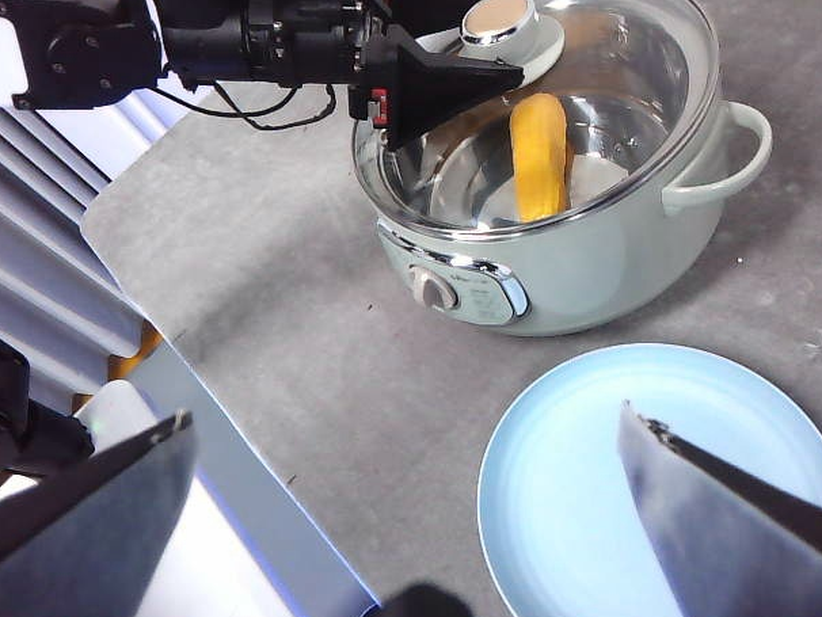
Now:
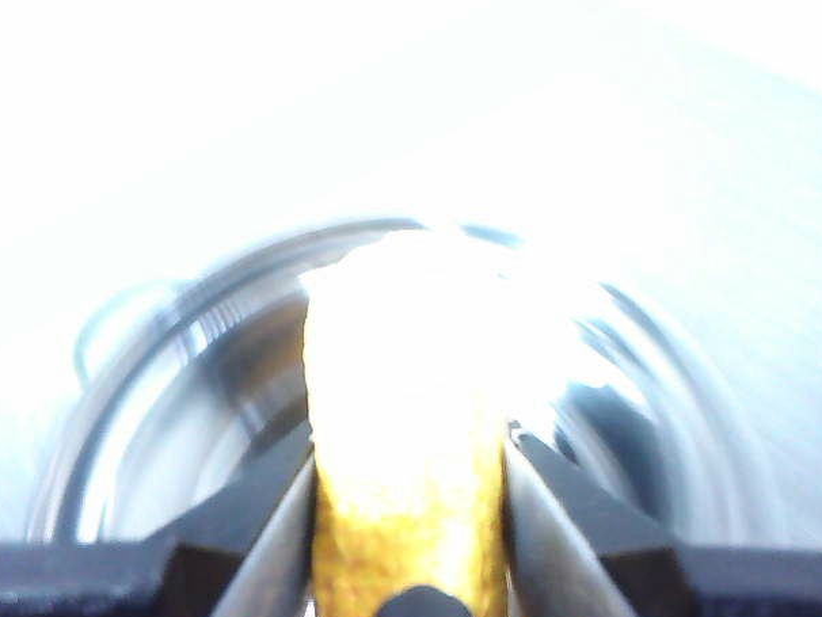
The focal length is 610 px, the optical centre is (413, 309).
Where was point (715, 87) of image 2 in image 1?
out of view
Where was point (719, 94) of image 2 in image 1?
out of view
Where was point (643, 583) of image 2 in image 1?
on the gripper
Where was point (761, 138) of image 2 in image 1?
out of view
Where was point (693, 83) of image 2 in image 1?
out of view
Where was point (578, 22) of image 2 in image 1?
out of view
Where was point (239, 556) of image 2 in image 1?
on the gripper
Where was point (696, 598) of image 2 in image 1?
on the gripper
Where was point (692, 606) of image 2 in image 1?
on the gripper
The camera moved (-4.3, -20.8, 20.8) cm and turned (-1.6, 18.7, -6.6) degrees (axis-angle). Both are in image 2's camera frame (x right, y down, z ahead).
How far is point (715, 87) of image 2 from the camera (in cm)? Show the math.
Same point in image 1: out of view, so can't triangulate
Depth by eye ≈ 47.2 cm
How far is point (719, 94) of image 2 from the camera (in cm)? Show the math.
Same point in image 1: out of view, so can't triangulate
Depth by eye ≈ 46.8 cm
